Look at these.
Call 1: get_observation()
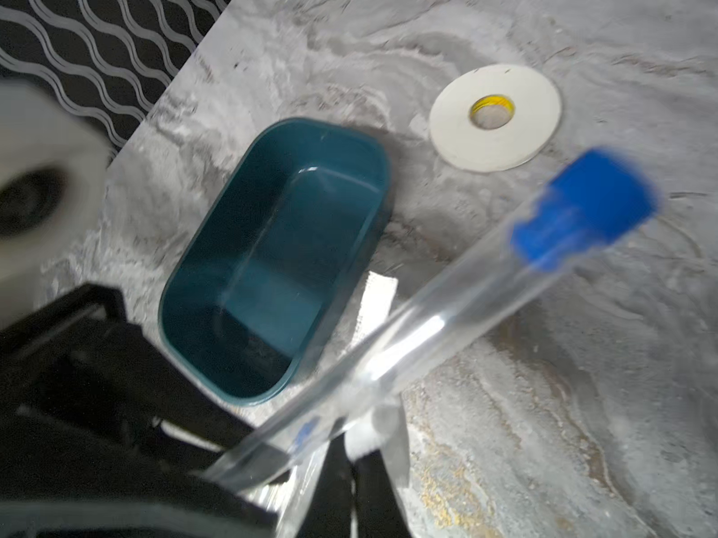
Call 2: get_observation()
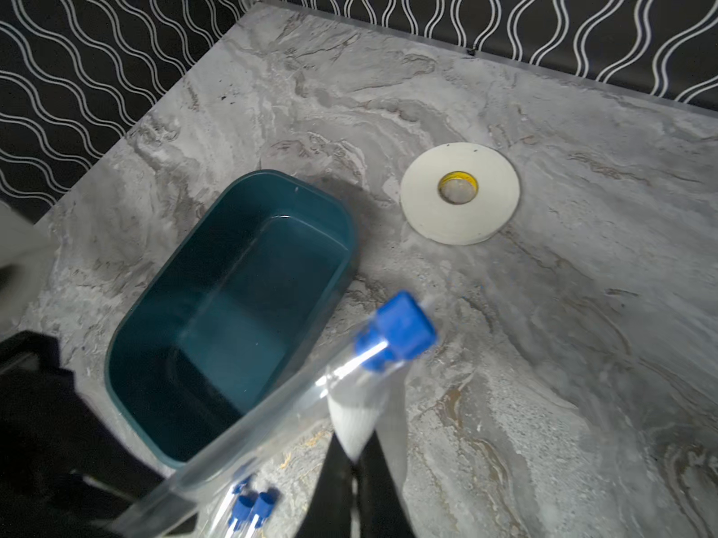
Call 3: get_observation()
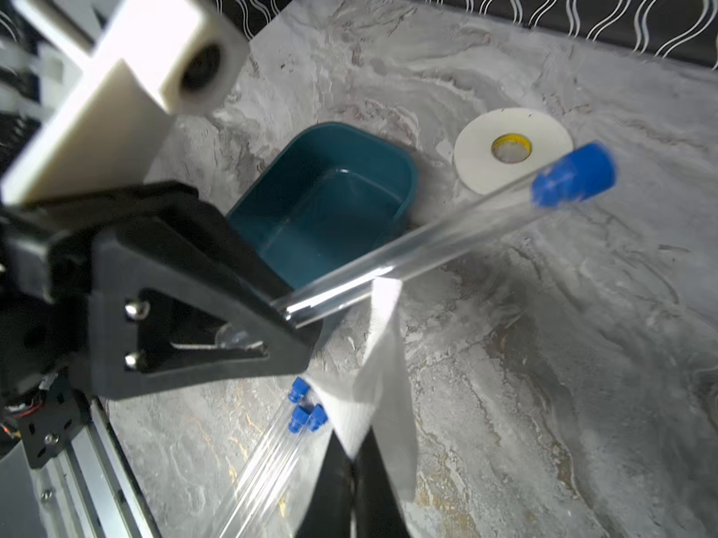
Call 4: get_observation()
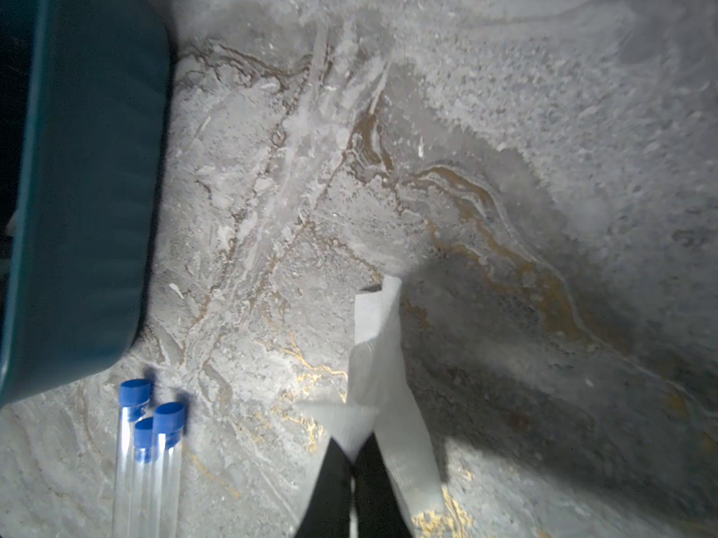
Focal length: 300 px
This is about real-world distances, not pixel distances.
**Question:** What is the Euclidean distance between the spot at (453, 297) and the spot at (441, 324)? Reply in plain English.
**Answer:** roughly 0.011m

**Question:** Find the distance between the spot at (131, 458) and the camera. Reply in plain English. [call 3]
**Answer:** About 0.316m from the camera.

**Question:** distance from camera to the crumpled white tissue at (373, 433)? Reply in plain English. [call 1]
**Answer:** Close to 0.078m.

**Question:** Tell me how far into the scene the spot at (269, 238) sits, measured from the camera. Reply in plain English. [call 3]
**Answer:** Around 0.376m.

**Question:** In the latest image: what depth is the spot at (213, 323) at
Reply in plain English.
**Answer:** Its depth is about 0.171m.

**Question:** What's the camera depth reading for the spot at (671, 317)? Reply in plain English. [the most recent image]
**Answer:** About 0.098m from the camera.

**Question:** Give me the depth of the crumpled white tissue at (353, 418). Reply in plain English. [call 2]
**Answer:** About 0.082m from the camera.

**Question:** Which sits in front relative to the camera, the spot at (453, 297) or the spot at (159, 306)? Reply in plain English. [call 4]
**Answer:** the spot at (453, 297)

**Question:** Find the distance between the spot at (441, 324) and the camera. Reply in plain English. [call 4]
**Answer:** Roughly 0.125m.

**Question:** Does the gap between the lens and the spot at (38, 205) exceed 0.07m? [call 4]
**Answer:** yes

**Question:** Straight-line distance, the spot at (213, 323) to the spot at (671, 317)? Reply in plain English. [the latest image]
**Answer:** Best guess: 0.198m.

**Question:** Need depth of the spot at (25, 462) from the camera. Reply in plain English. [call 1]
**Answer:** About 0.072m.

